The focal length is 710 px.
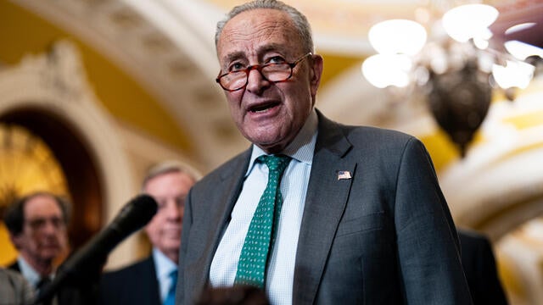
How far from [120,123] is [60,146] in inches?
27.5

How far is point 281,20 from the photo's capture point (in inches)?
64.6

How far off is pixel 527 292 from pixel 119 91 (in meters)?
12.6

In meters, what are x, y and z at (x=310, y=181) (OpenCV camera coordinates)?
(0.09, 0.06, 1.58)

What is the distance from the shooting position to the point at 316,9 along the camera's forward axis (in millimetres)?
8039

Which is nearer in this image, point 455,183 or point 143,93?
point 143,93

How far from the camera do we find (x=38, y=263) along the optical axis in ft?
10.2

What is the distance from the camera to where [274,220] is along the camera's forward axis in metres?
1.57

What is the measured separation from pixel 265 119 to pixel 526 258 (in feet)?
52.5

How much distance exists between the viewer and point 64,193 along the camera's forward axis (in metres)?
6.38

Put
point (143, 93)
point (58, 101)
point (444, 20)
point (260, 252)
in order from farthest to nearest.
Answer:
point (143, 93) > point (58, 101) > point (444, 20) > point (260, 252)

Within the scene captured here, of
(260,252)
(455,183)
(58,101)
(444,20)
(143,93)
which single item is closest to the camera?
(260,252)

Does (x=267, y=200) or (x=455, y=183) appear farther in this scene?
(x=455, y=183)

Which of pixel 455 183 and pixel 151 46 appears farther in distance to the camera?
pixel 455 183

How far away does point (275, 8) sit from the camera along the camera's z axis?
1.67 meters

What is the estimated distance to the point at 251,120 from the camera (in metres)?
1.61

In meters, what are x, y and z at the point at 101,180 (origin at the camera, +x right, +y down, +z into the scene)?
(-1.58, 0.26, 6.64)

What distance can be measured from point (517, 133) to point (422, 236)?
7.74 metres

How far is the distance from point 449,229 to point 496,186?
26.8 feet

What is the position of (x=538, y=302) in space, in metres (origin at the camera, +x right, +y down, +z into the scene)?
(6.07, 3.41, 16.25)

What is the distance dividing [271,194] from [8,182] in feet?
14.5

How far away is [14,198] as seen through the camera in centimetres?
555

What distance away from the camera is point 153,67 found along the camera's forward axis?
7.30 meters
